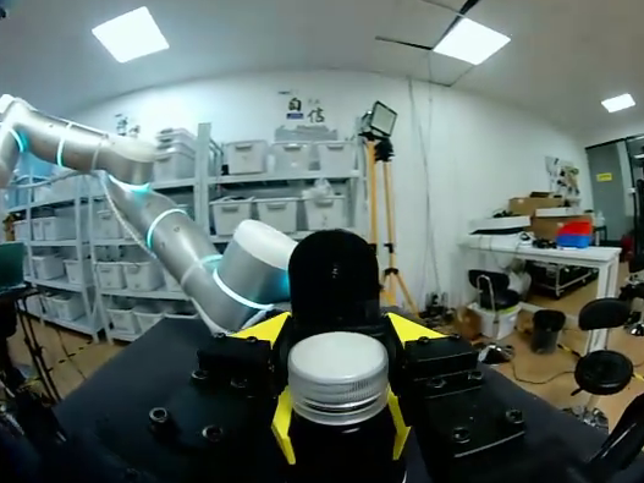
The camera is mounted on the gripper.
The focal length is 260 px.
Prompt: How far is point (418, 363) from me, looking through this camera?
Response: 0.08 meters.

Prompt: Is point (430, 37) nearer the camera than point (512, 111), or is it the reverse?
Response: Point (430, 37).

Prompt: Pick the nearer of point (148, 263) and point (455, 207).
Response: Point (148, 263).

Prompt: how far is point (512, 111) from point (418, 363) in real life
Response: 3.74 meters.

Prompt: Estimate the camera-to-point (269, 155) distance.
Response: 1.81 meters.

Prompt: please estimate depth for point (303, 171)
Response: 1.78 meters.

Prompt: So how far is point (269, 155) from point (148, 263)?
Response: 1.23 meters.

